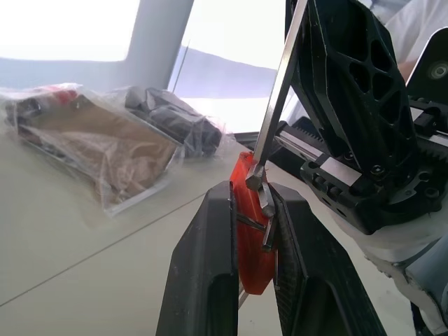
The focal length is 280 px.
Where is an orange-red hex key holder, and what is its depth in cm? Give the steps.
Location: (251, 230)
Edges: (245, 152), (260, 294)
Span in the image = sqrt((260 - 245)^2 + (294 - 152)^2) = 143 px
Physical span ≈ 4.6 cm
Distance from the camera = focal length * physical span / span in the image = 280 * 4.6 / 143 = 9.0 cm
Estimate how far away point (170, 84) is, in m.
1.074
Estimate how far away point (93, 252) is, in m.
0.297
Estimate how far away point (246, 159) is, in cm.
9.2
